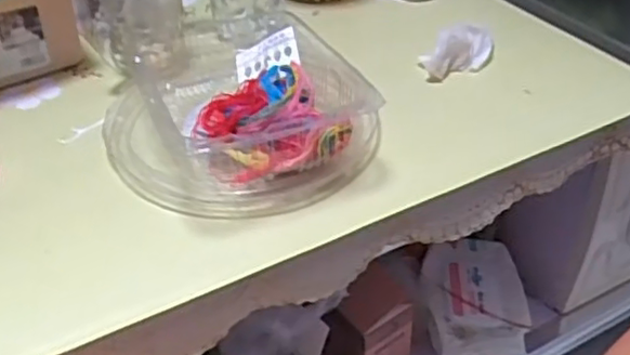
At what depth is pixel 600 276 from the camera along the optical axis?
0.93 m

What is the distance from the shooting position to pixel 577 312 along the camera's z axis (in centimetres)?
93.3

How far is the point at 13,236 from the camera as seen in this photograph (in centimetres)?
54.2

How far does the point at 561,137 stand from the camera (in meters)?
0.62

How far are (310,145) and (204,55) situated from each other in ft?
0.71

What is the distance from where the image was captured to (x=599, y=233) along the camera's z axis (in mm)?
837

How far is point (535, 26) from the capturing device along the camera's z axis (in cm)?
76.5

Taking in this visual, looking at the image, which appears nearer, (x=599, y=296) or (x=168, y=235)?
(x=168, y=235)

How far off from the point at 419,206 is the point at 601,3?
0.40 meters

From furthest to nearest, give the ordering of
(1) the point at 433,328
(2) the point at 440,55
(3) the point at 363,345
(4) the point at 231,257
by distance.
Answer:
(1) the point at 433,328 > (3) the point at 363,345 > (2) the point at 440,55 > (4) the point at 231,257

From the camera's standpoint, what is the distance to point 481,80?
27.51 inches

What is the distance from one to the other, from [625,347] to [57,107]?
1.706 ft

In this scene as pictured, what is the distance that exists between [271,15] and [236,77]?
2.96 inches

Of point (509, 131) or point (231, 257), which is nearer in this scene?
point (231, 257)

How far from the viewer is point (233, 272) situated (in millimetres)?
498

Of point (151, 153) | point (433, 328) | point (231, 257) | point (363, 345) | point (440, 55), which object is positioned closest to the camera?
point (231, 257)

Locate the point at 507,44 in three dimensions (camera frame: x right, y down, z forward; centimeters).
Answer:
(19.9, -13.8, 73.1)

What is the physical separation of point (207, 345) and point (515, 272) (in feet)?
1.74

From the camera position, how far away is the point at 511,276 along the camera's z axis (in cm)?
92.4

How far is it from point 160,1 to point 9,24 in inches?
5.60

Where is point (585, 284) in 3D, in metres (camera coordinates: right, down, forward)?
(0.345, 0.135, 0.918)

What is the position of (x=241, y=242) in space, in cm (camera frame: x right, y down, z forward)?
(-5.4, 4.8, 52.5)

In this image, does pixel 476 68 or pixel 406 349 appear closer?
pixel 476 68
